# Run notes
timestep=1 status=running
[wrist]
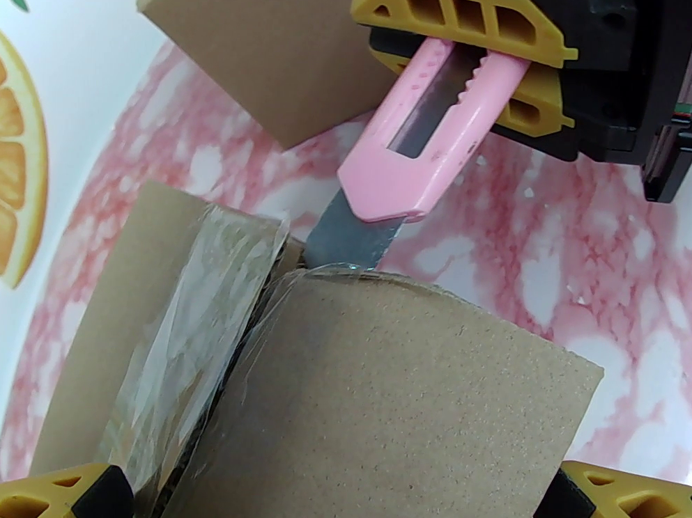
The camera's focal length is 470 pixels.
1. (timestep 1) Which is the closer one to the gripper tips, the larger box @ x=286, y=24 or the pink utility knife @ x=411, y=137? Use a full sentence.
For the larger box @ x=286, y=24 versus the pink utility knife @ x=411, y=137, the item nearer the tool tip is the pink utility knife.
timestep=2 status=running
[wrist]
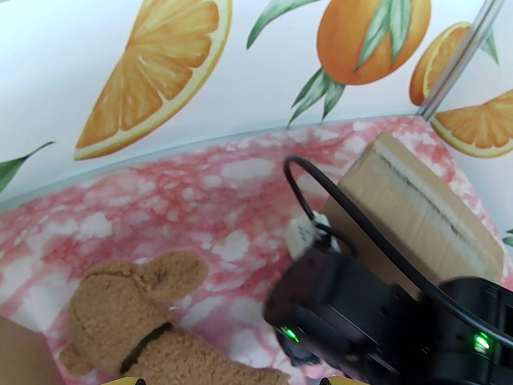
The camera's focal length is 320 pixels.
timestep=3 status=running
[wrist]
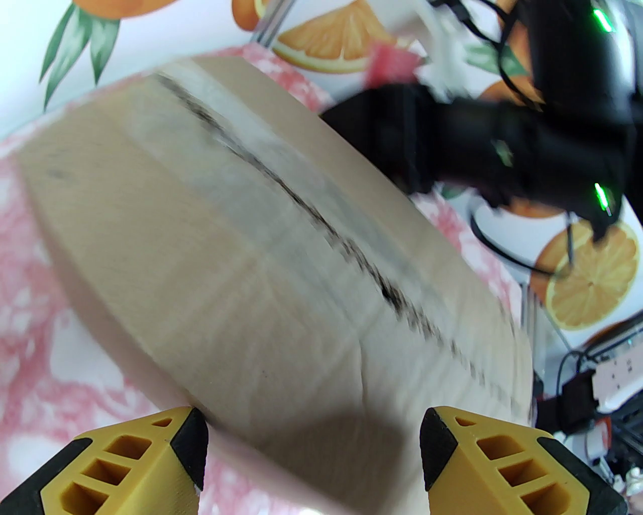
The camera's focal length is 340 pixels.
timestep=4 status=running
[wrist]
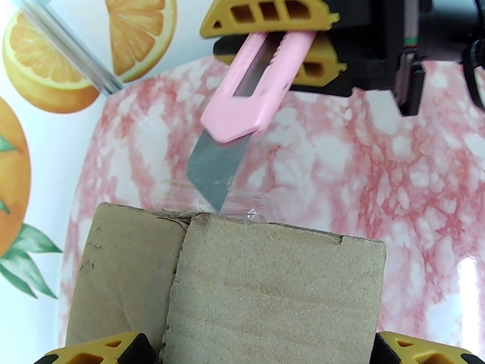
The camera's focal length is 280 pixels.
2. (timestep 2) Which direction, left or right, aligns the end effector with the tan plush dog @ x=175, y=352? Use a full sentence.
The tan plush dog @ x=175, y=352 is positioned to the gripper's left.
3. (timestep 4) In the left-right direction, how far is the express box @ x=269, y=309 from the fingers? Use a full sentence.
To be in line with the express box @ x=269, y=309, the fingertips should slide 0.009 meters right.
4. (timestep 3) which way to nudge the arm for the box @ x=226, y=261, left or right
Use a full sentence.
To line up with the box @ x=226, y=261, the gripper must shift left.
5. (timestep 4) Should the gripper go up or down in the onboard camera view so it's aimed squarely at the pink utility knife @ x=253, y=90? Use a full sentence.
Pointing the TCP at the pink utility knife @ x=253, y=90 means moving it in the image up.
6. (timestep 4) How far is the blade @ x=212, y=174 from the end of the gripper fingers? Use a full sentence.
The gap between the jaw tips and the blade @ x=212, y=174 is about 0.059 meters.
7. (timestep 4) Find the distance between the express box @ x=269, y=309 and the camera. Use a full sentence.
The distance from the camera to the express box @ x=269, y=309 is 0.081 meters.
